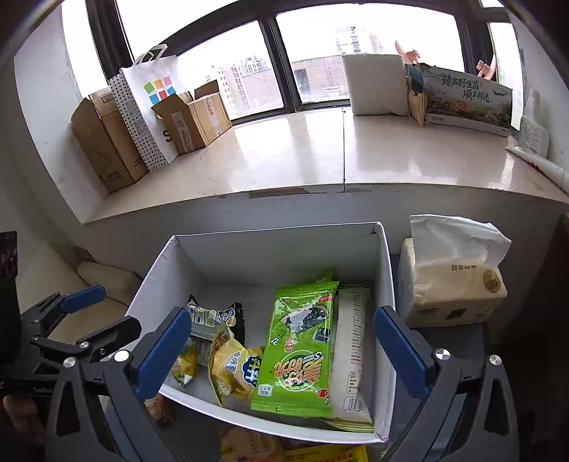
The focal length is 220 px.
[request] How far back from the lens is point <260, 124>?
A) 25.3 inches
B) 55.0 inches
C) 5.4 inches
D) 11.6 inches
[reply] A
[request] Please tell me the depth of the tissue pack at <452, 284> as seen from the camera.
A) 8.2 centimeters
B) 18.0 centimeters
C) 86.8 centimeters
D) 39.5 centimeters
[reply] B
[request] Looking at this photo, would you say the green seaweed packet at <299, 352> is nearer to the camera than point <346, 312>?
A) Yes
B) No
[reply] A
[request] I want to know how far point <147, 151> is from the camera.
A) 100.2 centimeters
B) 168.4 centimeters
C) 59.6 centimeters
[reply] C
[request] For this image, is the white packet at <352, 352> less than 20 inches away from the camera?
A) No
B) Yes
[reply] B
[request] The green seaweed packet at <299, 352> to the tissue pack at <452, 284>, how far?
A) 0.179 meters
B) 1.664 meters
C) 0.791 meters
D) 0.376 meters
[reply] A
